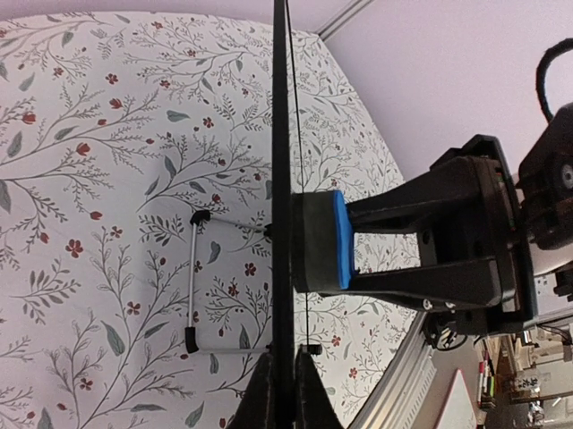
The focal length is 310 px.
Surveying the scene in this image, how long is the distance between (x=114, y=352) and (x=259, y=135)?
344 millimetres

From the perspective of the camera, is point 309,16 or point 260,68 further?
point 309,16

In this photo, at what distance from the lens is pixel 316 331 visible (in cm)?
38.4

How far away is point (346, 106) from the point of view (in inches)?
26.23

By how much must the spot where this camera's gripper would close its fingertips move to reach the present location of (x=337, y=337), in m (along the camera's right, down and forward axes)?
(0.076, 0.129, 0.311)

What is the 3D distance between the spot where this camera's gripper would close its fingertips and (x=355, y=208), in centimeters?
7.1

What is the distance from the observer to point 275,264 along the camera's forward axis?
0.277 ft

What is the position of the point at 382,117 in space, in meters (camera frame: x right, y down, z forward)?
(0.266, -0.250, 0.766)

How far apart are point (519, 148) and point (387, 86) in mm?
376

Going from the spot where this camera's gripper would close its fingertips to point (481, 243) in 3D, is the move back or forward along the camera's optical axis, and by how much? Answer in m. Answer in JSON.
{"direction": "forward", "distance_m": 0.024}

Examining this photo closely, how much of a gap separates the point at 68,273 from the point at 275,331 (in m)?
0.241

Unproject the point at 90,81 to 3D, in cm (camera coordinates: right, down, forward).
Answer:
(-22.9, -15.3, 29.1)

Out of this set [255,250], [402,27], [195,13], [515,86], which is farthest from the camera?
[402,27]

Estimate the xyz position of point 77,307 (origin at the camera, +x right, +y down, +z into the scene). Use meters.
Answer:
(-0.183, 0.086, 0.219)

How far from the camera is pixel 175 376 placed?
25.3 centimetres

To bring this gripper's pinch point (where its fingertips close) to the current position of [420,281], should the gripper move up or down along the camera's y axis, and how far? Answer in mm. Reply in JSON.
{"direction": "up", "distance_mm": 22}

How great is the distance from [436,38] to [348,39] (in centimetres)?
24.6

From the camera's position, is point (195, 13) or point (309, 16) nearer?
point (195, 13)

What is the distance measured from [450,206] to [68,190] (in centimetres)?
31.0

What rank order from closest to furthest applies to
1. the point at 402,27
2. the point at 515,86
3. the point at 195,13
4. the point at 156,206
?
the point at 156,206, the point at 195,13, the point at 515,86, the point at 402,27

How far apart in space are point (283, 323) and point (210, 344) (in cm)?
24.9

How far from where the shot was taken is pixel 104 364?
0.706 feet

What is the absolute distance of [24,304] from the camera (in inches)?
7.36

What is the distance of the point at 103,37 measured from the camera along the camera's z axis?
31.7 cm

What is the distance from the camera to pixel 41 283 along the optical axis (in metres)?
0.203

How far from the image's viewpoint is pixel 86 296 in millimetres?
228

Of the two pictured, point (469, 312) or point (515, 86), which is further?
point (515, 86)
